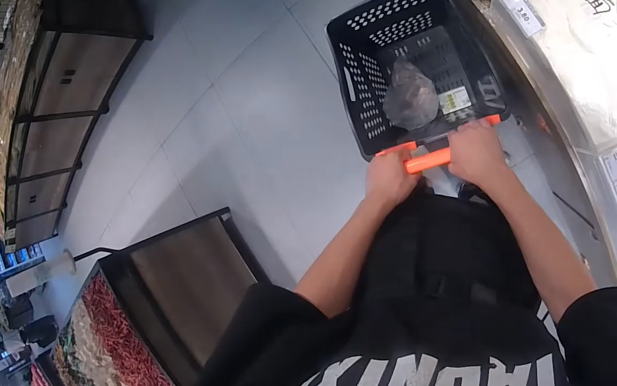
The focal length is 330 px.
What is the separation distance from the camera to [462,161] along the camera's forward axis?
1.567 feet

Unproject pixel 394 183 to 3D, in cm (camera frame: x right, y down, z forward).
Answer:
(14.0, -1.5, 52.9)

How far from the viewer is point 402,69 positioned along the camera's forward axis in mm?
1169

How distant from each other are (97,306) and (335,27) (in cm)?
138.7

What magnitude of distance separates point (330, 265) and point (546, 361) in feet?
0.957

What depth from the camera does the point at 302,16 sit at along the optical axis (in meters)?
1.462

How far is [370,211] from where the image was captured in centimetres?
49.5

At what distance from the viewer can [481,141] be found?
45.8 cm

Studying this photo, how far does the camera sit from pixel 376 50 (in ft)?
3.948

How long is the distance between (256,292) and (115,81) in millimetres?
2553

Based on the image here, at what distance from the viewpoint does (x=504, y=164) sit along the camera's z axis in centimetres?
42.7

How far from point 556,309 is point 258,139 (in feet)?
5.015

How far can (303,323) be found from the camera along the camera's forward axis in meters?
0.359

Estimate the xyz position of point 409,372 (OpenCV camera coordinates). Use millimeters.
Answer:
(72, 136, 216)

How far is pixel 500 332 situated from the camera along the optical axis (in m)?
0.268

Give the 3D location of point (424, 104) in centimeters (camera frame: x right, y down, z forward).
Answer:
(40.7, -32.1, 110.1)

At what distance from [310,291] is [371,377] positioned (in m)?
0.181

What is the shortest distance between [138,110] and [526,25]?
7.801 feet
